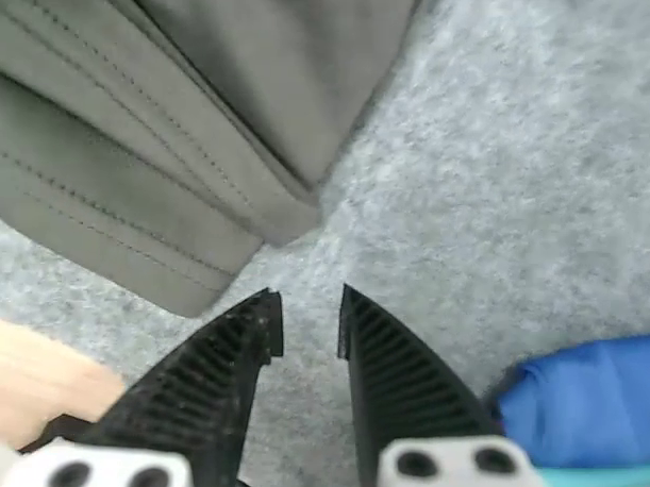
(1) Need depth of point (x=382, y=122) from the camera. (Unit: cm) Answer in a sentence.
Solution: The range from the camera to point (x=382, y=122) is 14.4 centimeters.
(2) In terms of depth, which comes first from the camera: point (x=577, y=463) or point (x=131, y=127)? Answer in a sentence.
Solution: Between point (x=577, y=463) and point (x=131, y=127), the one more in the foreground is point (x=131, y=127).
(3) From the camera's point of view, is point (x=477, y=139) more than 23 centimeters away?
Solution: No
